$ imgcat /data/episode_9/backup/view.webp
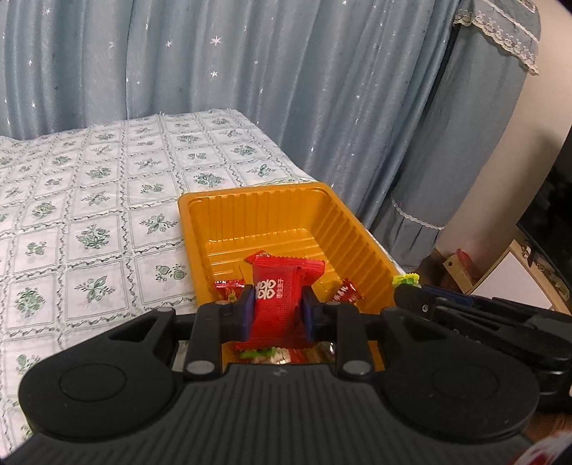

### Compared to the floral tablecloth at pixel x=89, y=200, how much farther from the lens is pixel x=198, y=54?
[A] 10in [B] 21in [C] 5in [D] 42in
A

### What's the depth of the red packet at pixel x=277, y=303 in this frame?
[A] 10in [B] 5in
B

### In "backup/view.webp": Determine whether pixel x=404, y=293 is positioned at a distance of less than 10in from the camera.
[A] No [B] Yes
B

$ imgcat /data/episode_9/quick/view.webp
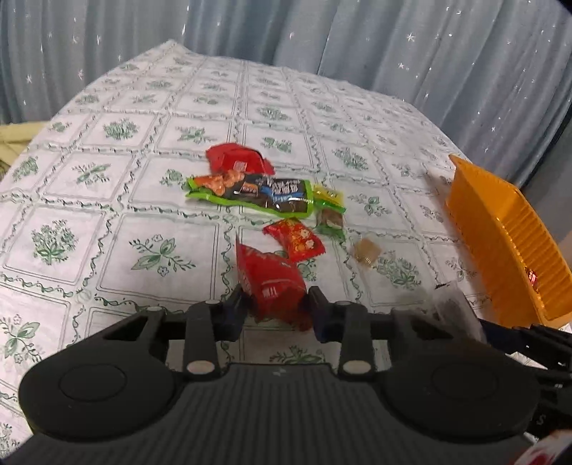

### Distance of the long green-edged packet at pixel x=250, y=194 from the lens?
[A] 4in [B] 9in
B

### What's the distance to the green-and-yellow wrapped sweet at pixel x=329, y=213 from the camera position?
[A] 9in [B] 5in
A

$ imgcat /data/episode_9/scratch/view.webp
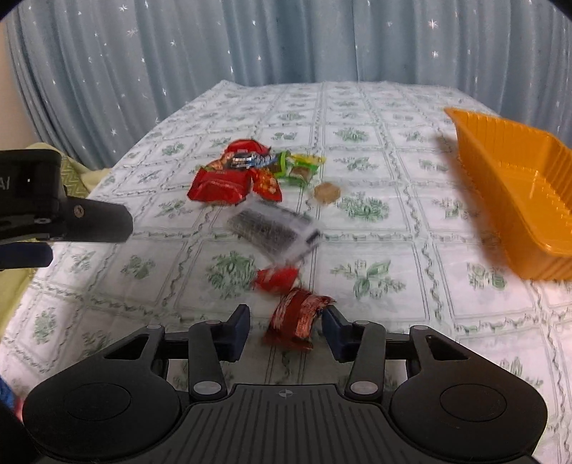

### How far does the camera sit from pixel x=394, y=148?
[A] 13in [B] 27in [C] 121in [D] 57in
A

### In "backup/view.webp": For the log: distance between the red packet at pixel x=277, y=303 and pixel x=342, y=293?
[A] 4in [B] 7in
B

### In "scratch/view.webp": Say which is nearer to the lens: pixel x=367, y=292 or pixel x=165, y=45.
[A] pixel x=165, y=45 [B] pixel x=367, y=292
B

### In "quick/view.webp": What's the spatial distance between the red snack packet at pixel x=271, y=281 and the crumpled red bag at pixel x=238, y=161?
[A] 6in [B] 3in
A

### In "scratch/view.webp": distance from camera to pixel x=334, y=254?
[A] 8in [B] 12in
A

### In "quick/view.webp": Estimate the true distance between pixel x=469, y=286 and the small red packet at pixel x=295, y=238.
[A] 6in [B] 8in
B

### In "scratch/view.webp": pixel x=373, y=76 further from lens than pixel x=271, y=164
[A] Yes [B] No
A

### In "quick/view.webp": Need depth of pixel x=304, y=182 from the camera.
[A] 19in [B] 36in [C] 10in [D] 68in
C

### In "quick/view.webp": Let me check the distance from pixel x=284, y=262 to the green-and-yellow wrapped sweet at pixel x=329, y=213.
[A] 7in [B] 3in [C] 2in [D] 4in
D

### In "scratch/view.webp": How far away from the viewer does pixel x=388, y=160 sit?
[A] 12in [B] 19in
A

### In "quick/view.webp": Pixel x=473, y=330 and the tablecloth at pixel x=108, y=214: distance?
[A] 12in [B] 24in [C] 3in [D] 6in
A

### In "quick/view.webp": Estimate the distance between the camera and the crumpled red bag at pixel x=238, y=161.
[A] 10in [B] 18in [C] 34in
A

